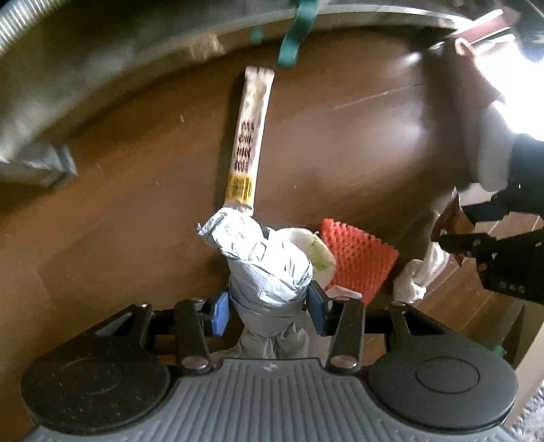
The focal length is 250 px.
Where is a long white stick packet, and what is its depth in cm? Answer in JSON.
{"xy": [250, 135], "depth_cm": 22.3}
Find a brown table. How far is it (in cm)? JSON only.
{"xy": [119, 204], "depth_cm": 21.3}
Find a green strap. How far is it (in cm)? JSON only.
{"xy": [295, 37], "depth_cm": 14.6}
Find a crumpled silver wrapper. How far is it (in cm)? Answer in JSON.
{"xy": [265, 258], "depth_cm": 12.3}
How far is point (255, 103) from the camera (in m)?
0.221
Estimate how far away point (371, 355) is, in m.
0.282
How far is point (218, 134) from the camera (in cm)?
22.5
